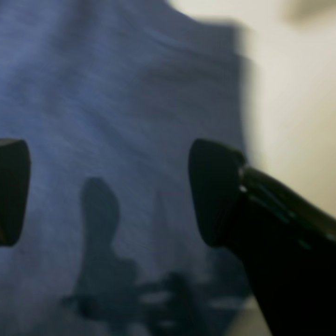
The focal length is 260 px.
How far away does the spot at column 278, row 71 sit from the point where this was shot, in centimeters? 20.6
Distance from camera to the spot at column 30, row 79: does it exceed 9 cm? yep
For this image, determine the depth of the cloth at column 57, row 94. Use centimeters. 21.0
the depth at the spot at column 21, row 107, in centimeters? 20.8
